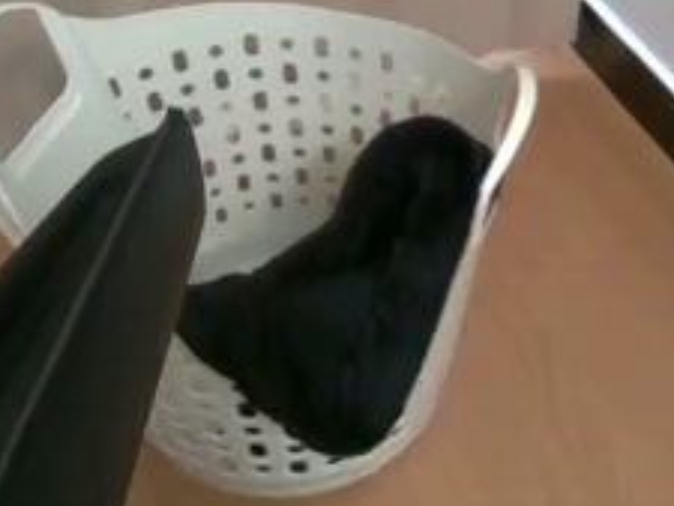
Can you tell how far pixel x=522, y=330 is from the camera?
Depth: 1059 millimeters.

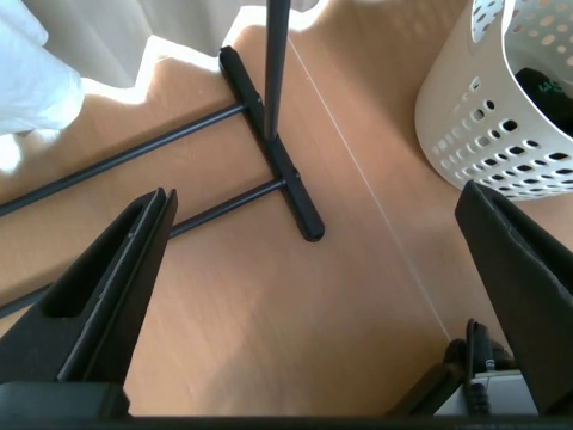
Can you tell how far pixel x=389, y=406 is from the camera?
Depth: 682 millimeters.

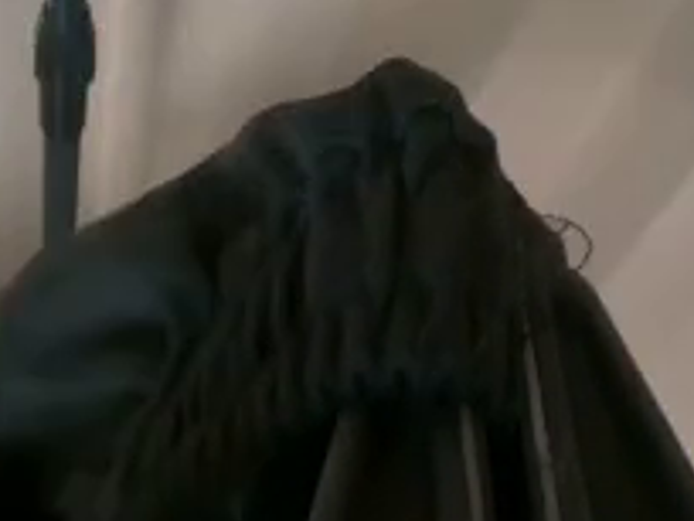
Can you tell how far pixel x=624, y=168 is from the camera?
Depth: 806 millimeters.

